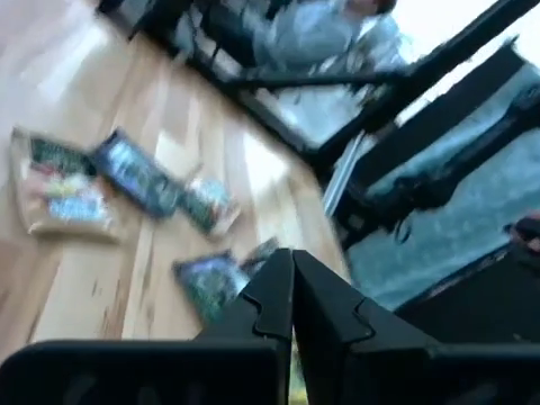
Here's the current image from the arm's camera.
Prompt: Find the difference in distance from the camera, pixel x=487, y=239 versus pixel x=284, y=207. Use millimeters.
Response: 1664 millimetres

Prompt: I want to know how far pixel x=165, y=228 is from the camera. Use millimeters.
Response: 287 millimetres

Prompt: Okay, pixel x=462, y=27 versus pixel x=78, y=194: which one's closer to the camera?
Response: Pixel x=78, y=194

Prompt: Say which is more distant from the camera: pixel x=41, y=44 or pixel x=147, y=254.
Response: Pixel x=41, y=44

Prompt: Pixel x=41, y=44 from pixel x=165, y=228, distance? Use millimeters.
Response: 192 millimetres

